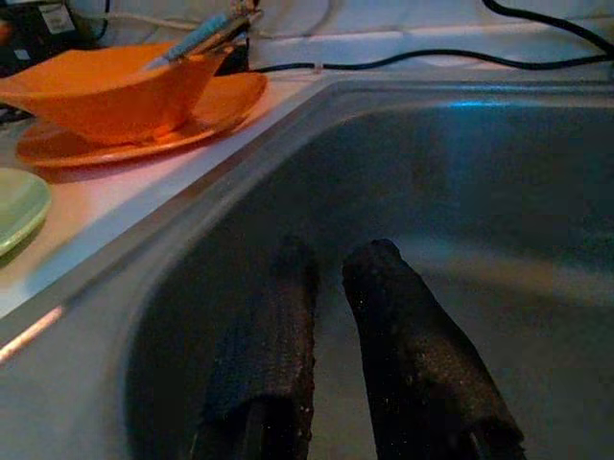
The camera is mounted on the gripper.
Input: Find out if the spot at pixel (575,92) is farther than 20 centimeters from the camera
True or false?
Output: true
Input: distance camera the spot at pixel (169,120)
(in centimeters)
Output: 29.1 centimeters or so.
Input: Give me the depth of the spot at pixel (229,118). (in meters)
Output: It's about 0.294 meters away.
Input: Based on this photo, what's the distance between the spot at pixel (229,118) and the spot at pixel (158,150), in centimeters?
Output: About 6.1 centimeters apart.
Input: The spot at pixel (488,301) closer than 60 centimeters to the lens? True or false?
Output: true
